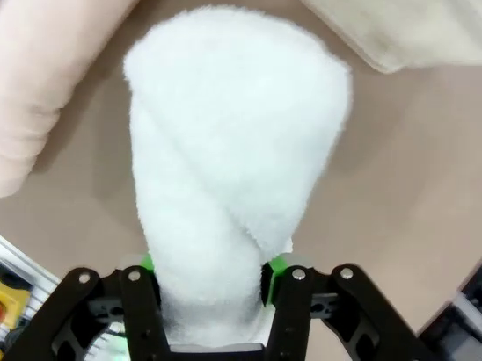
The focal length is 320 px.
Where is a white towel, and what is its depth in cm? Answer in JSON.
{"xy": [240, 104], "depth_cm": 9.0}
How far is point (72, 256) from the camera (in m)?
0.254
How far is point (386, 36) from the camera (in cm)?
17.4
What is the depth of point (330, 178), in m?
0.249
